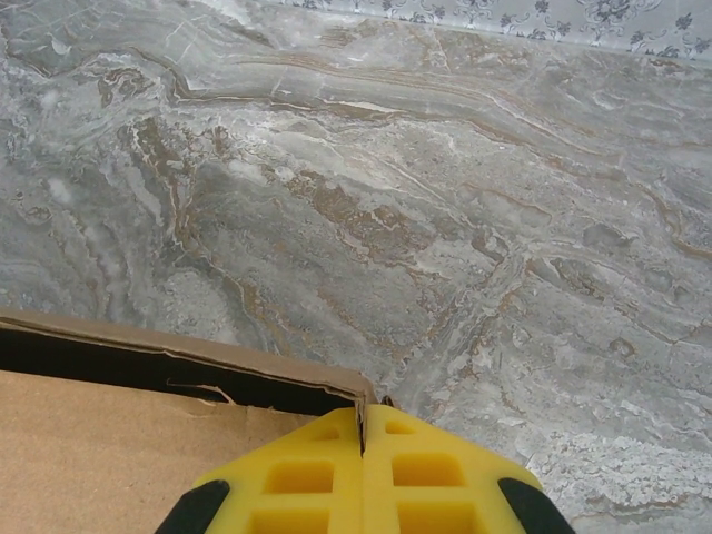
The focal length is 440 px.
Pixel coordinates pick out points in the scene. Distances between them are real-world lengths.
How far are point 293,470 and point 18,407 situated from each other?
10.5 cm

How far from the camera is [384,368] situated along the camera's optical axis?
277 mm

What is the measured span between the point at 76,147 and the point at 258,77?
0.558ft

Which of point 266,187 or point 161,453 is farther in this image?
point 266,187

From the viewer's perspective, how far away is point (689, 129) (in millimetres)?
337

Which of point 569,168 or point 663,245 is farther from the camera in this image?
point 569,168

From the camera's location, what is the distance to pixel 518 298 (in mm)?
290

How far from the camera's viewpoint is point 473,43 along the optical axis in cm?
39.2

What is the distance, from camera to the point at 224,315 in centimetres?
30.0

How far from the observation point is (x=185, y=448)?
124 mm

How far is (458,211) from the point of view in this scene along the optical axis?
1.052 ft

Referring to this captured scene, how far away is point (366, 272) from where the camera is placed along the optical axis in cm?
30.6

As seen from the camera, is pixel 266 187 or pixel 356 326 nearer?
pixel 356 326

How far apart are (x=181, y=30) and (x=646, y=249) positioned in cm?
45.5

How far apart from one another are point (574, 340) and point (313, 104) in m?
0.277

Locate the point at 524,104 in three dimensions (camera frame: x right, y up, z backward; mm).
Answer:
(139, 136, -359)

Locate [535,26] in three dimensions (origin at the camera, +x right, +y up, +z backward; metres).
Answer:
(0.165, 0.223, -0.398)

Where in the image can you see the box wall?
[362, 392]
